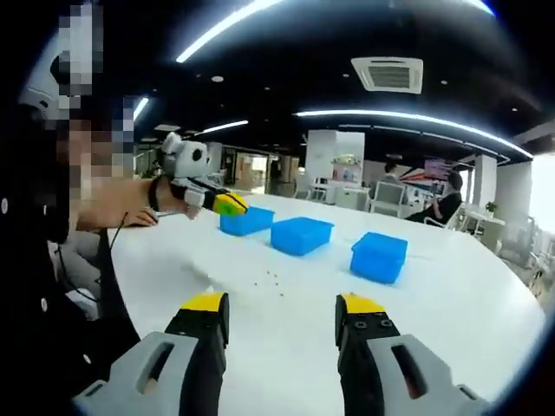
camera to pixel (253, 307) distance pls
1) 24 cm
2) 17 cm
1

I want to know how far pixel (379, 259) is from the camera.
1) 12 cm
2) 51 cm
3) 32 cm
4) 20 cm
3

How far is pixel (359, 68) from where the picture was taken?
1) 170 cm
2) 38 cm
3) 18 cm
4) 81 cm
1

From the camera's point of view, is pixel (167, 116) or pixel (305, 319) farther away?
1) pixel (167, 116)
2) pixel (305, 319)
1

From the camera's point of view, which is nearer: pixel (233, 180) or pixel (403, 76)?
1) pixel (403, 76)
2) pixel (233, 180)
1

